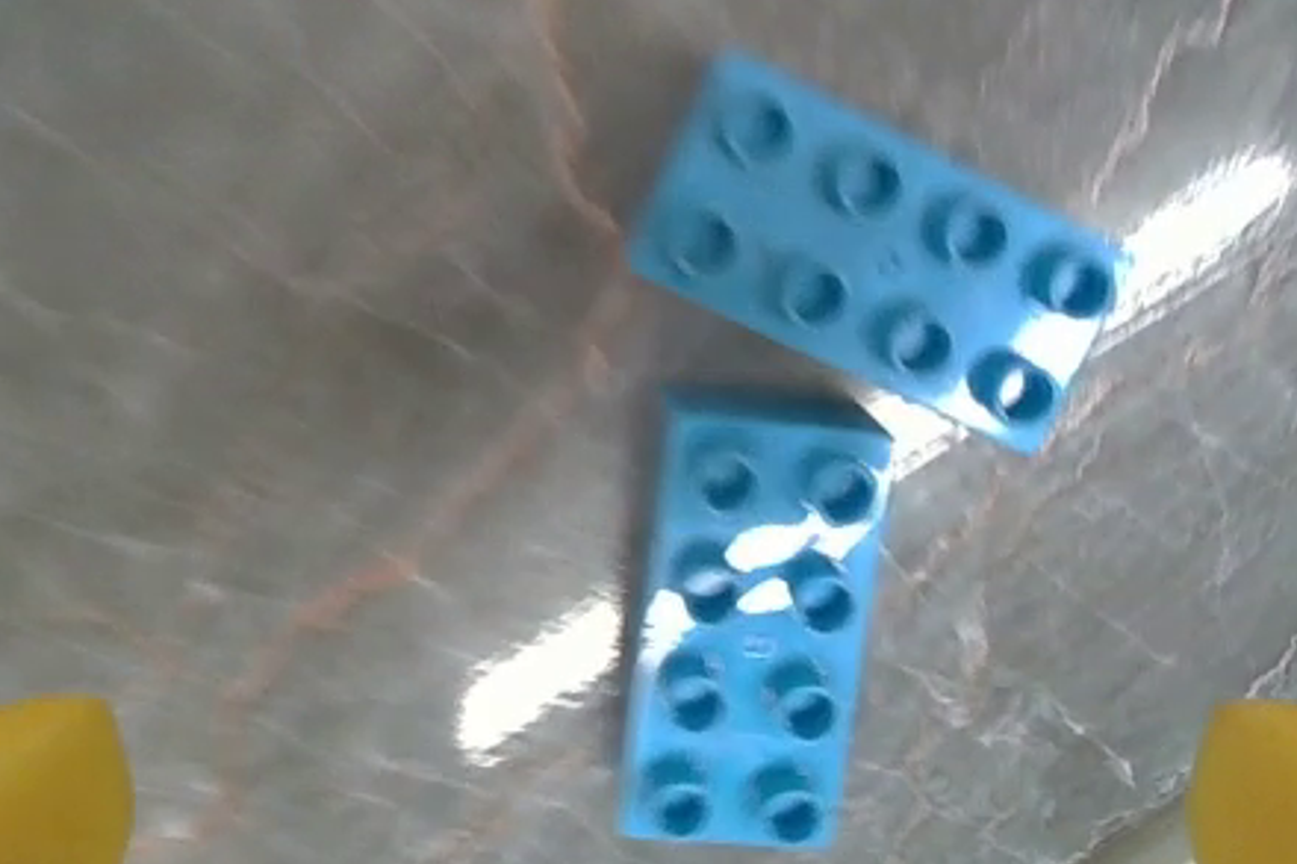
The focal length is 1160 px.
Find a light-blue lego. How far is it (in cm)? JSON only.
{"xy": [803, 219], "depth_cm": 15.4}
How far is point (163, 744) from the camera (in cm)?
17.9
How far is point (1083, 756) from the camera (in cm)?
19.2
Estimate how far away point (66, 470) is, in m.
0.171
